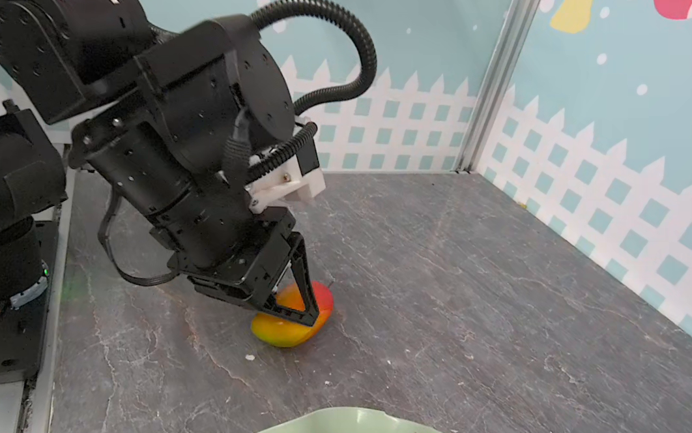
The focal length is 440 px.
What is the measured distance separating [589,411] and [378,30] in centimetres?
59.7

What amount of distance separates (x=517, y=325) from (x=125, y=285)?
433mm

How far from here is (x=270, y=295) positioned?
319 millimetres

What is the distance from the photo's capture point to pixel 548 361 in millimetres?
476

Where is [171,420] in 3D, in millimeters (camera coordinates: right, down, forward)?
(-132, 145, 318)

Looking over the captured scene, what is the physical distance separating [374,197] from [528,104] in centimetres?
36.6

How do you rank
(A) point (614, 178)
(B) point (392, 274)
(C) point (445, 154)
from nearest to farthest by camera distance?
(B) point (392, 274) < (A) point (614, 178) < (C) point (445, 154)

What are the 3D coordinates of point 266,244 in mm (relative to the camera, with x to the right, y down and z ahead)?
(-56, 19, 306)

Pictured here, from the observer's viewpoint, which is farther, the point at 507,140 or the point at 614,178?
the point at 507,140

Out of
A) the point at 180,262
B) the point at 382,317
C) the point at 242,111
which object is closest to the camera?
the point at 242,111

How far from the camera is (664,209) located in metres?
0.647

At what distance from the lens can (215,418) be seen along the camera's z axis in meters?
0.328

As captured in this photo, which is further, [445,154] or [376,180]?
[445,154]

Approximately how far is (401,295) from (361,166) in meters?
0.406

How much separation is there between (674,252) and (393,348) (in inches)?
18.21

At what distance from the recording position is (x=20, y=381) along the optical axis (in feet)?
1.034

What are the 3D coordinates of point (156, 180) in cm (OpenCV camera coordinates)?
(-12.0, -2.1, 27.2)

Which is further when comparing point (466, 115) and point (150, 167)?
point (466, 115)

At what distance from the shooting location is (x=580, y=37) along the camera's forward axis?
2.492 ft

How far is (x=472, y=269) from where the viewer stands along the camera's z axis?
1.953 ft

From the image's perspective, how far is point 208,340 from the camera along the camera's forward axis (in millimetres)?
392

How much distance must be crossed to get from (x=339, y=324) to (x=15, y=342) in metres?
0.282

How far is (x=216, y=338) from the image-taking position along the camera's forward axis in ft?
1.298
